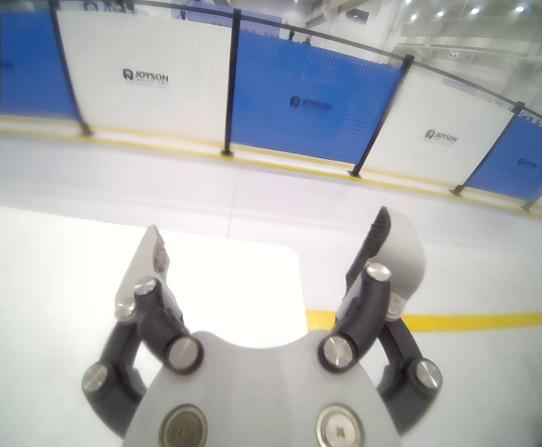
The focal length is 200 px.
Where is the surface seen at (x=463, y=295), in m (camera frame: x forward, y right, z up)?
(1.299, 1.328, -0.529)

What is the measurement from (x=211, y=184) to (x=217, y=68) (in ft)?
3.278

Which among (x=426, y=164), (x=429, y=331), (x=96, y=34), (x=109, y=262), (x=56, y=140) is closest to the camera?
(x=109, y=262)

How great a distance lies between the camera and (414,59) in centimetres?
164.1

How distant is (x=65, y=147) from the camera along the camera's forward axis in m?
1.770

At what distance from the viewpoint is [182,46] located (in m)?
1.586

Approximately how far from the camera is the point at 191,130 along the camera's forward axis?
2044 millimetres

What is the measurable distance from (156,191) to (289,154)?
135.2cm

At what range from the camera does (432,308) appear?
1.189 meters

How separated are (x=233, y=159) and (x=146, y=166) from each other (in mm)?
777

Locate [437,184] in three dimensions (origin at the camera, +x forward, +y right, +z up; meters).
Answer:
(2.453, 2.128, 0.411)

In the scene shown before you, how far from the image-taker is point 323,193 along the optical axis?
6.125 feet

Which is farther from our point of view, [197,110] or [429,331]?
[197,110]

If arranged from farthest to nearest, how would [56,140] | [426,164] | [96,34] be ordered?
[426,164] → [56,140] → [96,34]

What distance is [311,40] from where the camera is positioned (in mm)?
1572

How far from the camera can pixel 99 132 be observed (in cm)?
200.5

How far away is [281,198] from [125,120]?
69.63 inches

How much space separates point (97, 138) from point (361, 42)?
260.6 cm

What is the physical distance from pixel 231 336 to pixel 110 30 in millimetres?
2395

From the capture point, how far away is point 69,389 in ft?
0.815

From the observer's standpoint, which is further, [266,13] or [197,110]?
[197,110]

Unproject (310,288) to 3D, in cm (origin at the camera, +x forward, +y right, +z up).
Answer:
(114.7, 24.3, -40.1)

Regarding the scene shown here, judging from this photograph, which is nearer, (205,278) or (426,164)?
(205,278)
